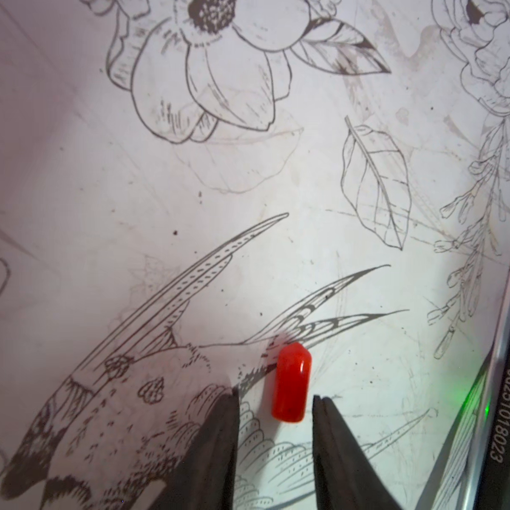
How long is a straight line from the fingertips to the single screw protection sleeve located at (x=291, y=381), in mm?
10 millimeters
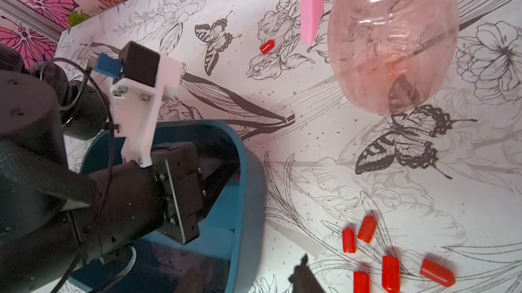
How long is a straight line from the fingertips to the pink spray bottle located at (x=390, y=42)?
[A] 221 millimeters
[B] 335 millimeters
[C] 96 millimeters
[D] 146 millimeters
[D] 146 millimeters
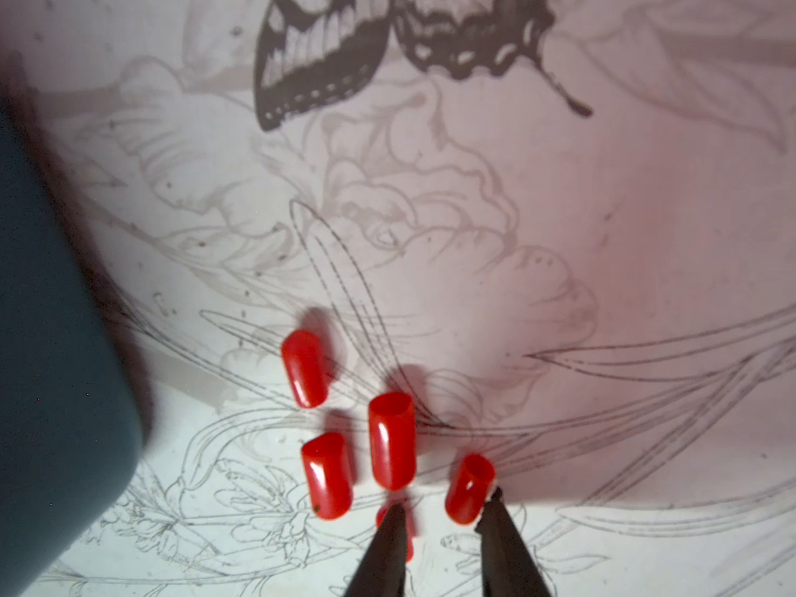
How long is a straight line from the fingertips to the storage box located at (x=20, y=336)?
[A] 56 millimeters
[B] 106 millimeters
[B] 106 millimeters
